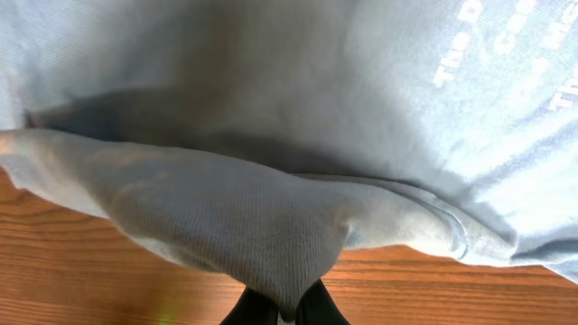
Please estimate how far pixel (372, 162) lies from pixel (169, 140). Measure in inches. Number only.
=> 4.2
Please estimate how far pixel (45, 32) lies from pixel (520, 171). Measure in inches. Number only.
=> 9.3
Please estimate how far pixel (558, 283) lies from pixel (91, 226). Measure in inches. Number only.
=> 12.5
Work out which of pixel (169, 140) and pixel (558, 283) is closer to the camera.
=> pixel (169, 140)
From the camera, how far is pixel (91, 226)? Measure in inches. Number only.
=> 7.1
How far is pixel (45, 32) from me, looking through this camera? Measure in inches. Number only.
=> 4.8
